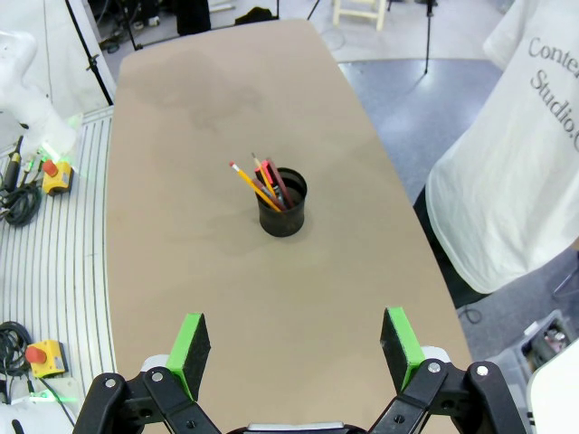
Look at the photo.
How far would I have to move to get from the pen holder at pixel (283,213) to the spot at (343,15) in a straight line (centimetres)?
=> 286.9cm
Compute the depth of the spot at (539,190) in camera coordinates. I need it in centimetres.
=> 42.5cm
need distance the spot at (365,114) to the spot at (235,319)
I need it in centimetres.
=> 52.9cm
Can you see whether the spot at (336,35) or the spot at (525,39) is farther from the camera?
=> The spot at (336,35)
